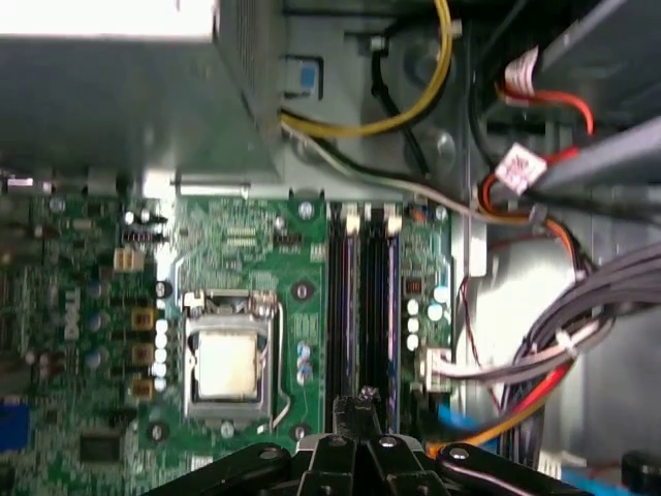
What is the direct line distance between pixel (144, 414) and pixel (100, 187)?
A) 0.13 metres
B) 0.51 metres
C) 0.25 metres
A)

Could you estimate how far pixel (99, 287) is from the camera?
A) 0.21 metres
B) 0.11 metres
A)

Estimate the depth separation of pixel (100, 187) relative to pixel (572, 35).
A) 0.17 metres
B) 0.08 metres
B)

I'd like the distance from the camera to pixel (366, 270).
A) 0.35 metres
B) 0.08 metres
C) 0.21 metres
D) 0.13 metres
C)

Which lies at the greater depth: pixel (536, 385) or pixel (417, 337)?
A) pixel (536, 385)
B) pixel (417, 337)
B)

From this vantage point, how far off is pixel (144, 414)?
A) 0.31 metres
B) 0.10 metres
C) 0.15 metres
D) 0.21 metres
D)

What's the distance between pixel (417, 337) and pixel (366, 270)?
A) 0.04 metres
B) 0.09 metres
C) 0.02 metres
A)

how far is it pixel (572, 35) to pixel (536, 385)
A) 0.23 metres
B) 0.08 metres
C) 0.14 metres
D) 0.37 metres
C)

